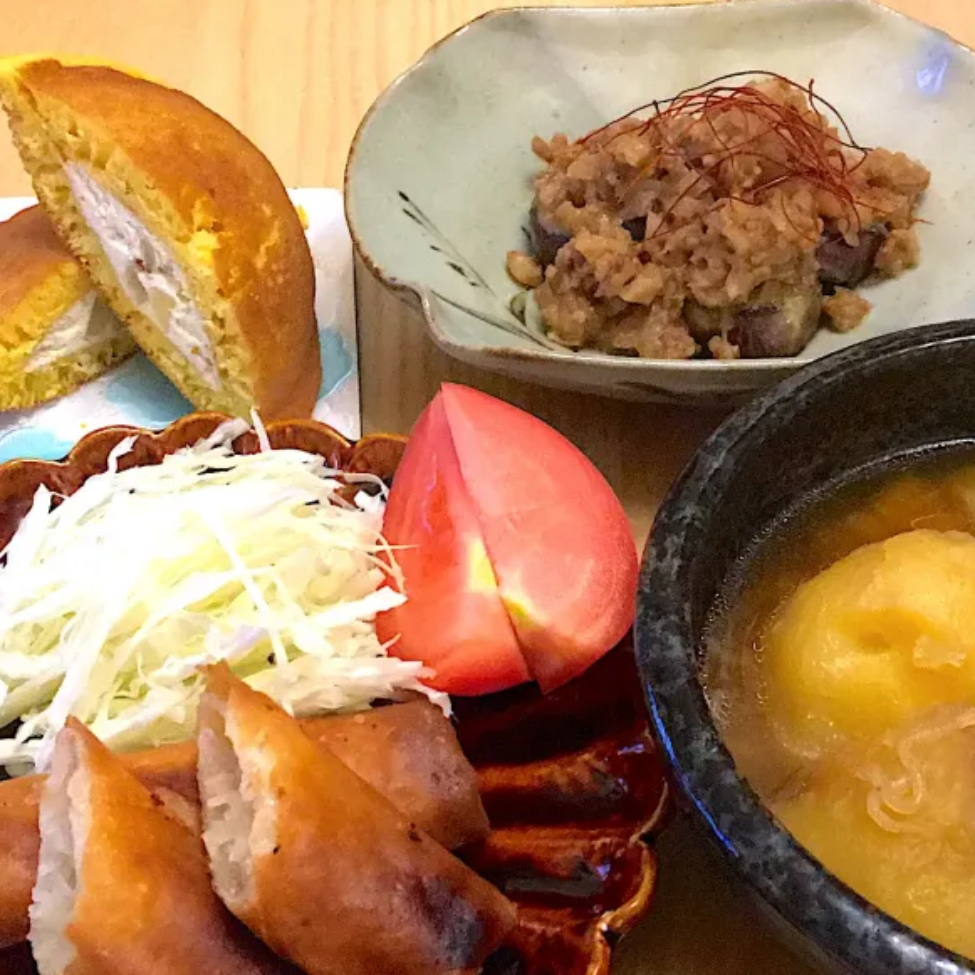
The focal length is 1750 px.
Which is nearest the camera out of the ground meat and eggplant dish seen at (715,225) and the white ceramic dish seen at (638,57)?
the ground meat and eggplant dish

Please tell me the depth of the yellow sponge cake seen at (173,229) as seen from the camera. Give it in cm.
roughly 37.7 cm

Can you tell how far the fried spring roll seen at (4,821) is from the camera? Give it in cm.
roughly 31.6 cm

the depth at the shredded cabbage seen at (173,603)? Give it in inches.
roughly 14.1 in

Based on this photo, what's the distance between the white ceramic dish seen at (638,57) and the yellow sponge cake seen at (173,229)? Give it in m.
roughly 0.152 m

